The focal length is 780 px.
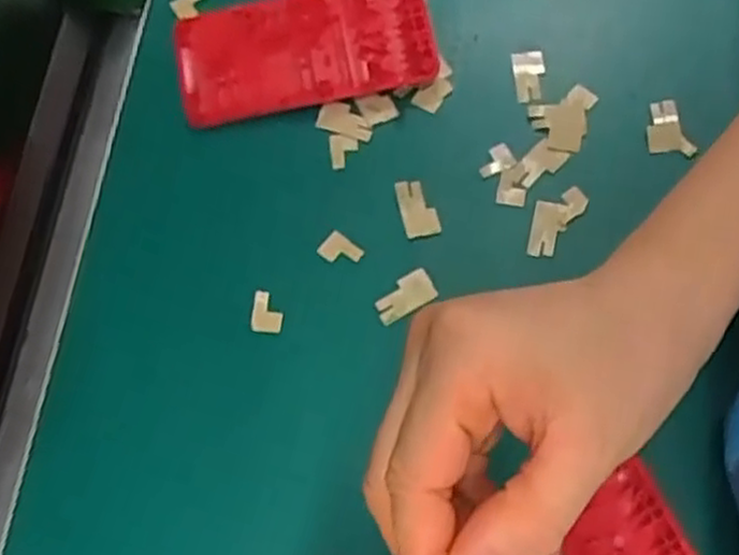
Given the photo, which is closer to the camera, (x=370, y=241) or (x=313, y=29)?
(x=370, y=241)

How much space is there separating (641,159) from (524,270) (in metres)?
0.080

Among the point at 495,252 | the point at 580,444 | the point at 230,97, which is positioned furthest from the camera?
the point at 230,97

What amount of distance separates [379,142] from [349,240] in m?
0.053

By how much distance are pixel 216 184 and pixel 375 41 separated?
10.5 cm

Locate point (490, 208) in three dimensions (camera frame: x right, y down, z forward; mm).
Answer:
(57, -32, 365)

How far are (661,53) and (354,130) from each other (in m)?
0.158

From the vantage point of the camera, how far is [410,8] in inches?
15.49

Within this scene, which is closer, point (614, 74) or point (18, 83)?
point (614, 74)

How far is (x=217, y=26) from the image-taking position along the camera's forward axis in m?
0.404

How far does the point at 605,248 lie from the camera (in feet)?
1.137

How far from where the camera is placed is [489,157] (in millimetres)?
374

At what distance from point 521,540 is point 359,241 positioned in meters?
0.203

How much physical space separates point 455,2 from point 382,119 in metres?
0.076

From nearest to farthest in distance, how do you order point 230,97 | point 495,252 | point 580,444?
point 580,444
point 495,252
point 230,97

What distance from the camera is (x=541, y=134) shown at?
0.375 metres

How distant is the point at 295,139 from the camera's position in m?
0.388

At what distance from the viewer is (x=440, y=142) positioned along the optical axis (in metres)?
0.380

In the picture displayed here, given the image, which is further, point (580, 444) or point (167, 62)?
point (167, 62)

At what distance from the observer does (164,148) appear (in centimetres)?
38.8

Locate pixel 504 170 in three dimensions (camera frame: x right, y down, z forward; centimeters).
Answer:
(6.4, -5.0, 36.9)

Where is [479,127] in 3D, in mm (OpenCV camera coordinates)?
(54, -71, 380)

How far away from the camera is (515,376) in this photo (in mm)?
188
